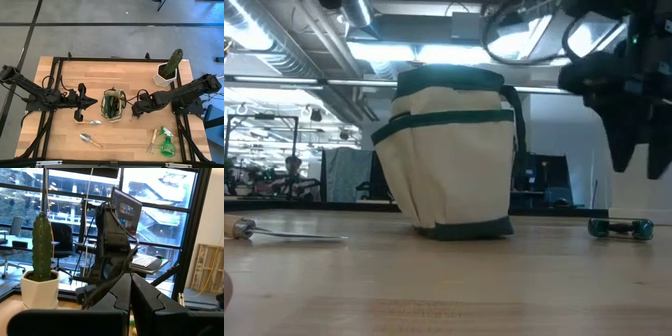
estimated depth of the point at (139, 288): 0.08 m
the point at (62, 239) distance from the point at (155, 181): 2.22 m
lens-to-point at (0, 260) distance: 3.25 m
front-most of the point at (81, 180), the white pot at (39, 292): The white pot at (39, 292)
